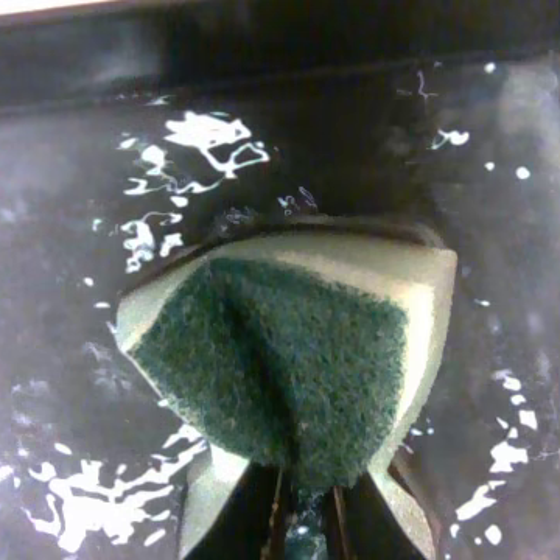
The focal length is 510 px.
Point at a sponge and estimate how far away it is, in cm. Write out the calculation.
Pixel: (283, 335)
Edges: (259, 462), (296, 234)
Size in the image = √((296 − 259)² + (462 − 234)²) = 231 px
True size ≈ 3.7 cm
Distance = focal length × true size ÷ size in the image = 510 × 3.7 ÷ 231 = 8.2 cm
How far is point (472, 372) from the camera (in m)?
0.101
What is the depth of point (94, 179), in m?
0.090
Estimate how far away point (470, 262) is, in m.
0.093
